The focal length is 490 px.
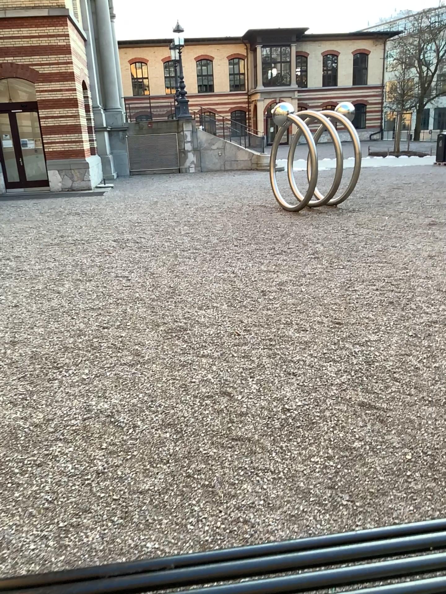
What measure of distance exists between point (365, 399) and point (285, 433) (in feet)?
2.10

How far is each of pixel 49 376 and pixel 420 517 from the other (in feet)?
8.40

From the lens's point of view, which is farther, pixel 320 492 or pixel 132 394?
pixel 132 394

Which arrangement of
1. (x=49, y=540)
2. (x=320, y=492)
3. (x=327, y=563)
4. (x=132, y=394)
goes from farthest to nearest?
(x=132, y=394), (x=320, y=492), (x=49, y=540), (x=327, y=563)

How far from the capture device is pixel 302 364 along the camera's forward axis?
11.7 feet

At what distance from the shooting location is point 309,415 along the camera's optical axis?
2920mm

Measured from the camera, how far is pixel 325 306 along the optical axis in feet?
15.4

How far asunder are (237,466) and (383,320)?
2328 mm

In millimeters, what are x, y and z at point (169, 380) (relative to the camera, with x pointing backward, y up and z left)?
(-3404, -623, 362)

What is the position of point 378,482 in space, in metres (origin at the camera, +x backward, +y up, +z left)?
(-2.33, -0.91, -0.74)

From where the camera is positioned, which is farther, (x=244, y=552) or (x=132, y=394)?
(x=132, y=394)

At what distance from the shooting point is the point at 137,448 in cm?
267

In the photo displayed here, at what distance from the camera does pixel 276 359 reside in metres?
3.67

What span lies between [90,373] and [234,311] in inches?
63.2

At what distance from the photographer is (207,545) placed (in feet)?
6.56

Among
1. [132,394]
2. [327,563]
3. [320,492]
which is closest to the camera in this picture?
[327,563]

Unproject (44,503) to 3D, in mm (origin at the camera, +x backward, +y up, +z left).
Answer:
(-2287, -990, 826)

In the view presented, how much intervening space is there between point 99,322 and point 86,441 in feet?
6.16

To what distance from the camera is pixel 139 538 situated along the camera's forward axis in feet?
6.76

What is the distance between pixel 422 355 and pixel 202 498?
215 cm

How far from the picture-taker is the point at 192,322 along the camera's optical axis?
14.5ft

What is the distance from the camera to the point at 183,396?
10.4 feet

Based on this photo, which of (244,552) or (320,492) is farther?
(320,492)
